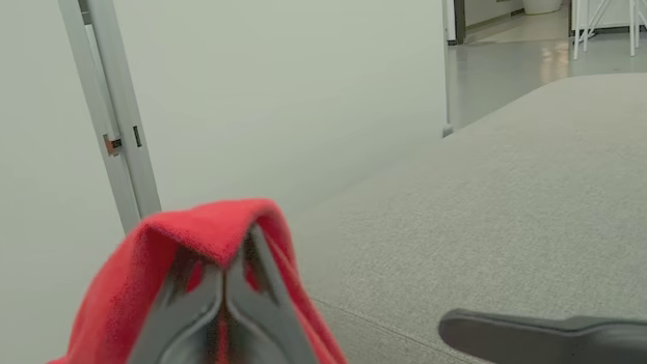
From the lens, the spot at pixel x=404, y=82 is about 1.30 meters away.
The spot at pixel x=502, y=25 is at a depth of 4.44 meters.
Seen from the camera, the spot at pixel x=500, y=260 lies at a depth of 0.55 meters.
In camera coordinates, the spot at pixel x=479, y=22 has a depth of 4.28 meters.
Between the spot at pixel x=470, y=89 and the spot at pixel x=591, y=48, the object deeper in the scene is the spot at pixel x=591, y=48.
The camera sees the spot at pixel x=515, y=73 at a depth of 2.96 meters.
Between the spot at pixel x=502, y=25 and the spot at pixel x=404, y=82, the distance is 3.51 meters.
